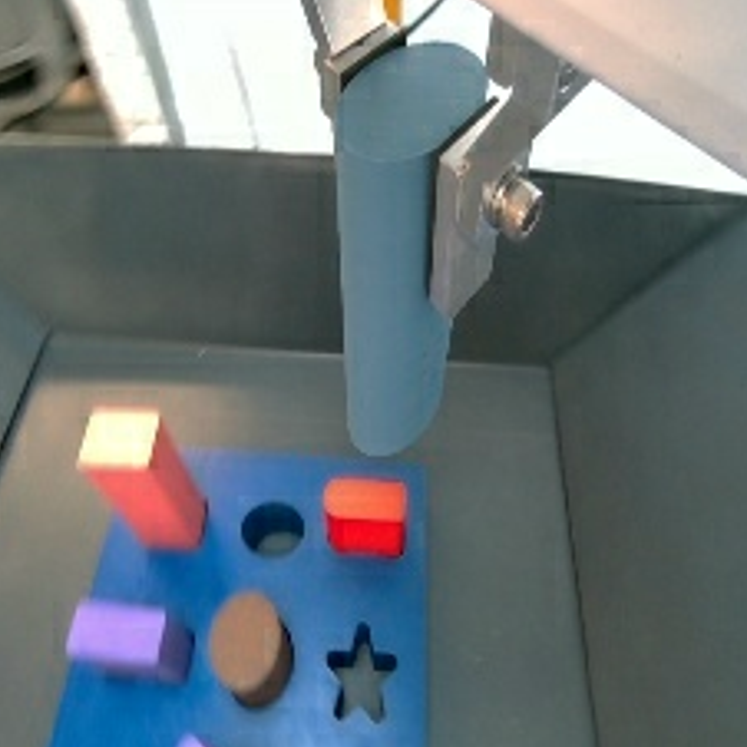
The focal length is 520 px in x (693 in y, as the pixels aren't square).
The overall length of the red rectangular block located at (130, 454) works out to 10 cm.
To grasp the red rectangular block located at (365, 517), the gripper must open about 5 cm.
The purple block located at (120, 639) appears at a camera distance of 29 cm.
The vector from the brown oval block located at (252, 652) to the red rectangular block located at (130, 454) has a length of 11 cm.
